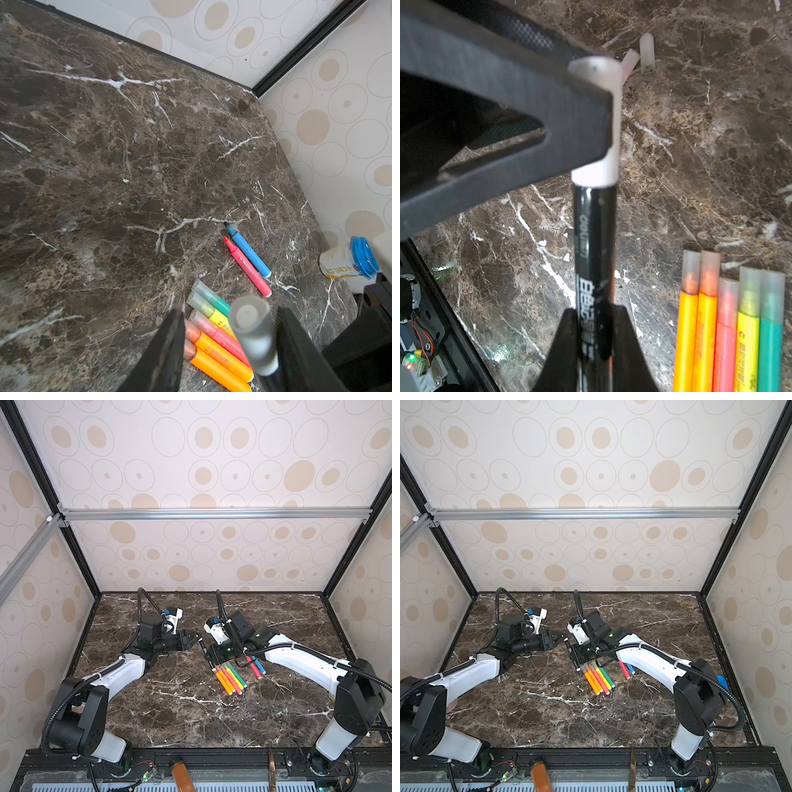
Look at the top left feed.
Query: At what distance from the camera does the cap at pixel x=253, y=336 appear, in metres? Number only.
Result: 0.079
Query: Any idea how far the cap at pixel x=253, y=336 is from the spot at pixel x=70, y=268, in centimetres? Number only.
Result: 19.8
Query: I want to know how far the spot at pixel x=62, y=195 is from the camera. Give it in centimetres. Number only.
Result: 24.5
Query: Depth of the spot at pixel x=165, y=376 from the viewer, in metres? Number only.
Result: 0.072
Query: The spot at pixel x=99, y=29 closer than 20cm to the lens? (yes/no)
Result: No
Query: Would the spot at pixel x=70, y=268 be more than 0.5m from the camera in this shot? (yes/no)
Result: No
